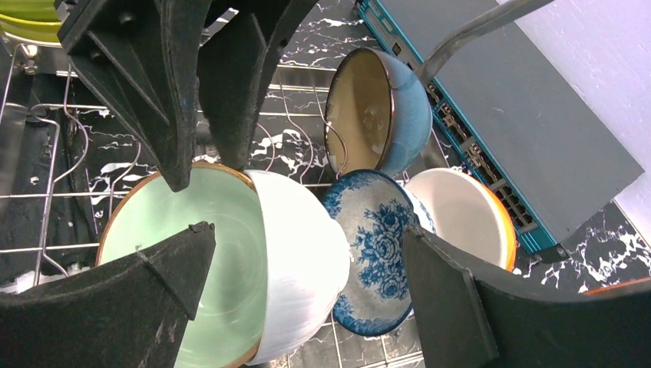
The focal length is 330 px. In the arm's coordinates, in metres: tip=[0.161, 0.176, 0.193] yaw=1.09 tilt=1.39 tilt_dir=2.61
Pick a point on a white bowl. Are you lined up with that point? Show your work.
White bowl: at (308, 248)
Spot straight below the gripper: (294, 246)
Error right in the image ≈ 0.008 m
Error up in the image ≈ 0.001 m
Image right, in the arm's axes = (cos(yaw), sin(yaw)) = (cos(1.09), sin(1.09)) = (0.462, 0.887)
Image up, in the arm's axes = (-sin(yaw), cos(yaw)) = (-0.887, 0.462)
Move = error right · image right + error up · image up = 0.008 · (0.462, 0.887) + 0.001 · (-0.887, 0.462) = (0.003, 0.008) m
Target = tip + move = (0.161, 0.176) + (0.003, 0.008) = (0.164, 0.184) m
Distance to move = √(0.003² + 0.008²) = 0.009 m
Lined up (within 0.02 m)? 0.009 < 0.02, so yes
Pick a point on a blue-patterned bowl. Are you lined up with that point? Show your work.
Blue-patterned bowl: at (369, 203)
Spot straight below the gripper: (294, 246)
Error right in the image ≈ 0.079 m
Error up in the image ≈ 0.068 m
Image right, in the arm's axes = (cos(yaw), sin(yaw)) = (cos(1.09), sin(1.09)) = (0.462, 0.887)
Image up, in the arm's axes = (-sin(yaw), cos(yaw)) = (-0.887, 0.462)
Move = error right · image right + error up · image up = 0.079 · (0.462, 0.887) + 0.068 · (-0.887, 0.462) = (-0.024, 0.101) m
Target = tip + move = (0.161, 0.176) + (-0.024, 0.101) = (0.137, 0.277) m
Distance to move = √((-0.024)² + 0.101²) = 0.104 m
Lined up (within 0.02 m)? 0.104 ≥ 0.02, so no
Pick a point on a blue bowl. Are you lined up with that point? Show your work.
Blue bowl: at (378, 109)
Spot straight below the gripper: (294, 246)
Error right in the image ≈ 0.093 m
Error up in the image ≈ 0.170 m
Image right, in the arm's axes = (cos(yaw), sin(yaw)) = (cos(1.09), sin(1.09)) = (0.462, 0.887)
Image up, in the arm's axes = (-sin(yaw), cos(yaw)) = (-0.887, 0.462)
Move = error right · image right + error up · image up = 0.093 · (0.462, 0.887) + 0.170 · (-0.887, 0.462) = (-0.108, 0.161) m
Target = tip + move = (0.161, 0.176) + (-0.108, 0.161) = (0.053, 0.337) m
Distance to move = √((-0.108)² + 0.161²) = 0.194 m
Lined up (within 0.02 m)? 0.194 ≥ 0.02, so no
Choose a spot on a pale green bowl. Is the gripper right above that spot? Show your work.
Pale green bowl: at (154, 212)
Spot straight below the gripper: (294, 246)
Error right in the image ≈ -0.078 m
Error up in the image ≈ 0.031 m
Image right, in the arm's axes = (cos(yaw), sin(yaw)) = (cos(1.09), sin(1.09)) = (0.462, 0.887)
Image up, in the arm's axes = (-sin(yaw), cos(yaw)) = (-0.887, 0.462)
Move = error right · image right + error up · image up = -0.078 · (0.462, 0.887) + 0.031 · (-0.887, 0.462) = (-0.064, -0.055) m
Target = tip + move = (0.161, 0.176) + (-0.064, -0.055) = (0.097, 0.121) m
Distance to move = √((-0.064)² + (-0.055)²) = 0.084 m
Lined up (within 0.02 m)? 0.084 ≥ 0.02, so no
